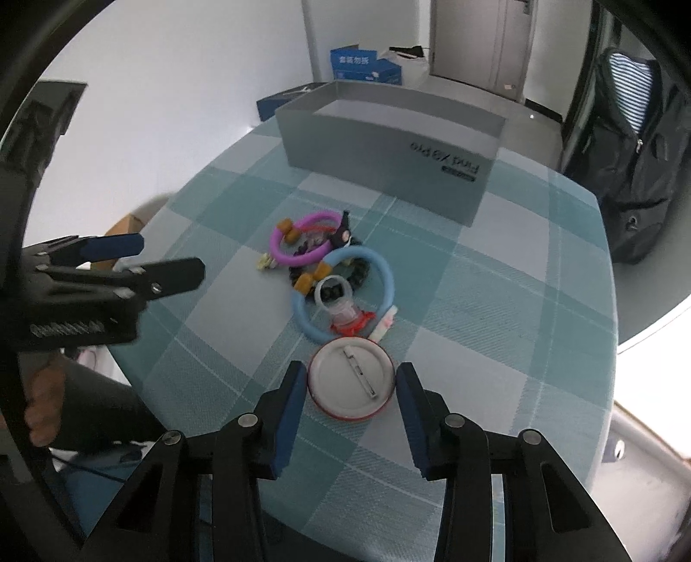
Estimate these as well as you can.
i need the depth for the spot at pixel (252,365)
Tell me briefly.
Roughly 14.6 cm from the viewpoint.
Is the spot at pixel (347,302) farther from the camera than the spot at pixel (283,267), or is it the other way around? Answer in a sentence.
It would be the spot at pixel (283,267).
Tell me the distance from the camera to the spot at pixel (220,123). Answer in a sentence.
The spot at pixel (220,123) sits about 76.2 cm away.
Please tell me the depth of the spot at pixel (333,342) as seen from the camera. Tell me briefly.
Maybe 12.7 cm.
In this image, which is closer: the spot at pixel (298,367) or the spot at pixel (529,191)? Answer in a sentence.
It's the spot at pixel (298,367).
